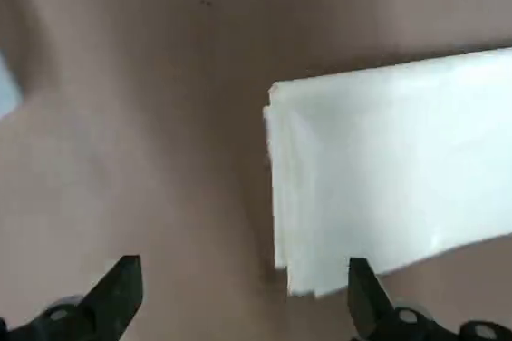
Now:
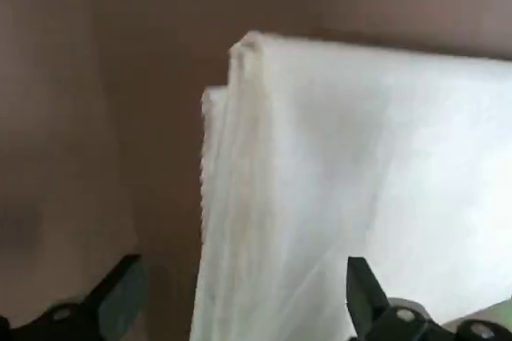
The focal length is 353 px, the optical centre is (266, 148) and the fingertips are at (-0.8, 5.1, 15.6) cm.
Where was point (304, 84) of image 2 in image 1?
[312, 106]
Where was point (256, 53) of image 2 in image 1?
[280, 93]
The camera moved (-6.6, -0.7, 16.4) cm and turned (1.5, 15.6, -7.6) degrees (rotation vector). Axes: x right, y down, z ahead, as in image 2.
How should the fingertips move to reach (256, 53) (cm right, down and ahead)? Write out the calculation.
In image 1: (280, 93)
Lens distortion: small
Without the rotation = (280, 93) rotated by (-1.5, -15.6, 7.6) degrees = (190, 97)
Parallax in x = 190 - 256 = -66 px
Pixels from centre = 190 - 266 = -76 px
Depth = (focal length * move right - pixels from centre * move ahead) / parallax = (353 * (-6.6) - (-76) * 16.4) / (-66) = (-2329.8 - (-1246.4)) / (-66) = -1083.4 / (-66) = 16.4 cm
Right of the camera = (x - centre x) * depth / focal length = (256 - 266) * 16.4 / 353 = -0.5 cm
Down from the camera = (y - centre y) * depth / focal length = (53 - 148) * 16.4 / 353 = -4.4 cm
Offset = (right, down, depth) - fingertips = (-0.5, -4.4, 16.4) - (-0.8, 5.1, 15.6) = (0.3, -9.5, 0.8) cm
Between the fingers? no
